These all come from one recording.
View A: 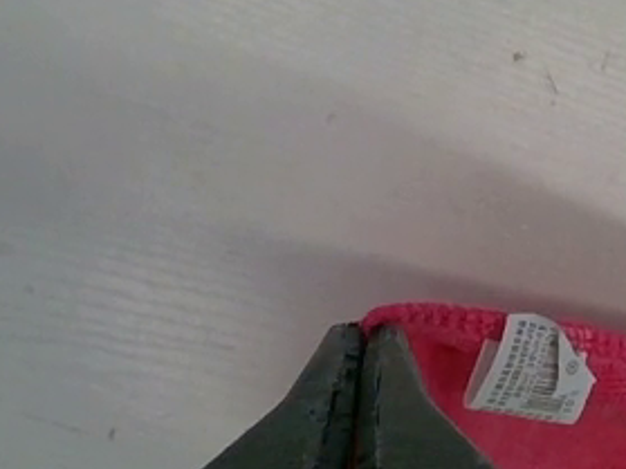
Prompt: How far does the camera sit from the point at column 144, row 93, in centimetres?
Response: 24.8 cm.

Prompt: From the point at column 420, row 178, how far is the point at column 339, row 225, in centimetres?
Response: 2.7 cm.

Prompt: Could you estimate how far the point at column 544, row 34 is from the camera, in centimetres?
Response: 24.1 cm.

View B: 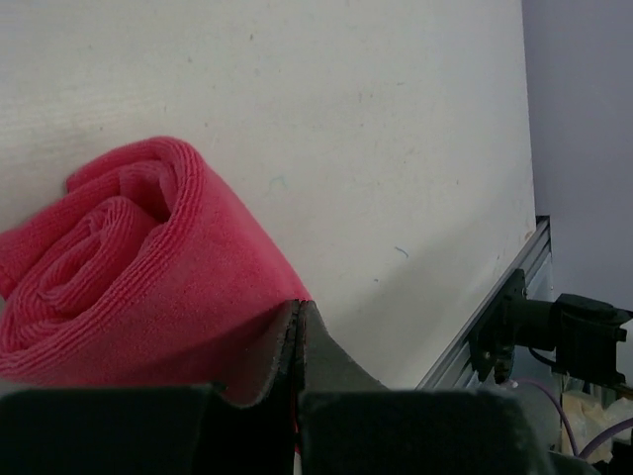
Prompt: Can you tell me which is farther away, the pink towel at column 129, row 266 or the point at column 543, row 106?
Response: The point at column 543, row 106.

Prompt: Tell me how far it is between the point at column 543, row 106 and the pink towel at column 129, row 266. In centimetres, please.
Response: 73.2 cm.

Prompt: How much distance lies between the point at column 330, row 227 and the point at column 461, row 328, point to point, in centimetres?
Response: 26.1 cm.

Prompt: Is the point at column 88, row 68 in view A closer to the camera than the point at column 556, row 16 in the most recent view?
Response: Yes.

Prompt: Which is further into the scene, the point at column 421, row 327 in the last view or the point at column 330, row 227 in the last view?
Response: The point at column 421, row 327 in the last view.

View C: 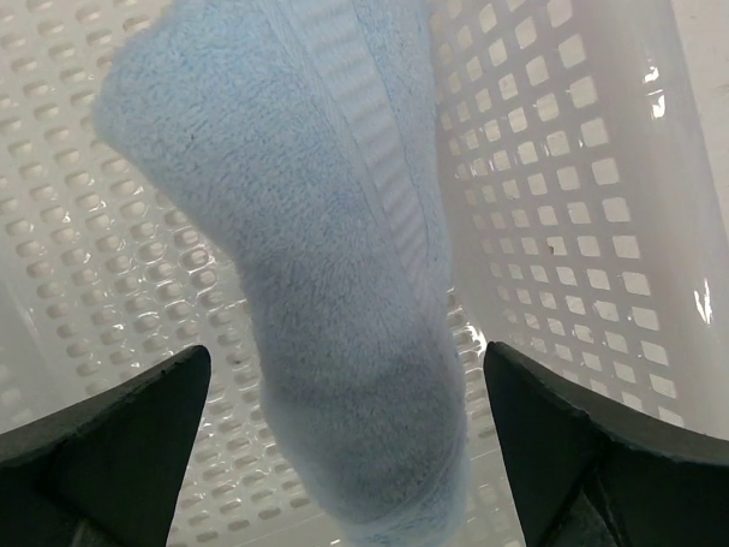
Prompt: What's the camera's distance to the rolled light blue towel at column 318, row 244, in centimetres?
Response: 11.4 cm.

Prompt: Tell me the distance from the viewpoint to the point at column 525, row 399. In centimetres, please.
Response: 11.1 cm.

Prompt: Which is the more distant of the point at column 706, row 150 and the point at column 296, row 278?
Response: The point at column 706, row 150.

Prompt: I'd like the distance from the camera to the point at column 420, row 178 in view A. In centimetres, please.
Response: 24.8 cm.

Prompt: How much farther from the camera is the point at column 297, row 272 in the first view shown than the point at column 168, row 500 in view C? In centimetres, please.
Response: 13.7 cm.

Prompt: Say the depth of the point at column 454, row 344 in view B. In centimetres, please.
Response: 42.4 cm.

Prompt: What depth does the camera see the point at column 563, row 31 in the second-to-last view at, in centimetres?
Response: 59.8 cm.

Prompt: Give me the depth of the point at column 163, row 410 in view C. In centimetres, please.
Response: 11.4 cm.

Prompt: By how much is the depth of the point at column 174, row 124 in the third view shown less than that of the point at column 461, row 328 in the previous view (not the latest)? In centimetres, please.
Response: 34.0 cm.

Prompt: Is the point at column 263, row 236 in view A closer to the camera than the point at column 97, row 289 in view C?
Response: No.

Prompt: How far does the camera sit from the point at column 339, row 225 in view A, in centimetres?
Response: 25.1 cm.

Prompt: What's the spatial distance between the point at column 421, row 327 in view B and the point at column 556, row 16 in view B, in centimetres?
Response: 55.9 cm.

